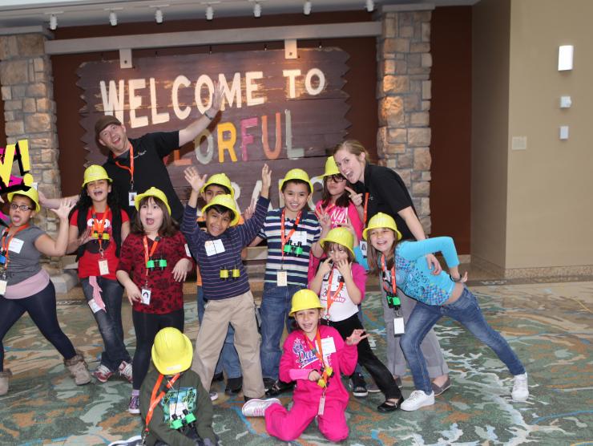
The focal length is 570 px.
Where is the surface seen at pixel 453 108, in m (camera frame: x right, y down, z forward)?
(1.79, -1.30, 6.45)

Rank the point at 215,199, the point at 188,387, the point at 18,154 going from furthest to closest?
the point at 18,154
the point at 215,199
the point at 188,387

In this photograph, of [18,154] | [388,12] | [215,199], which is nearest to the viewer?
[215,199]

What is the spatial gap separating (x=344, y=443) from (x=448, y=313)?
89 centimetres

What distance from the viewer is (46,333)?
355 centimetres

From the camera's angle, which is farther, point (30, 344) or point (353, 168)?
point (30, 344)

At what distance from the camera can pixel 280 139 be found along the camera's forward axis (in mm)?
6203

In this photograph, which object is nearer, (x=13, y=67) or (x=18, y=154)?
(x=18, y=154)

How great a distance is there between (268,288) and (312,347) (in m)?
0.59

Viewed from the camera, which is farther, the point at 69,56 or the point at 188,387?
the point at 69,56

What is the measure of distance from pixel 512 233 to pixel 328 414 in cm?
371

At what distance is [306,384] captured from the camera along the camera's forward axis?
2.92 m

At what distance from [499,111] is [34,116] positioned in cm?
480

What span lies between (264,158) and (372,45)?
1713mm

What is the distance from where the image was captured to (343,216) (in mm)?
3504

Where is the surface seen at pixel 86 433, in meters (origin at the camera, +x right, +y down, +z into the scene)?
(-1.10, 1.10, 2.98)

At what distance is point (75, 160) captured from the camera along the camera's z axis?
20.8 ft

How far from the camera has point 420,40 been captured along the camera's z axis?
5.77m

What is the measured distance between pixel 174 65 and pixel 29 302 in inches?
135

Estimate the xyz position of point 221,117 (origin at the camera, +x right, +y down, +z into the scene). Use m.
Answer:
(-0.81, -1.14, 6.16)

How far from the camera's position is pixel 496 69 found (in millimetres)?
5859

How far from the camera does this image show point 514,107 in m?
5.65

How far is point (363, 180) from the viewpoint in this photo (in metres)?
3.35
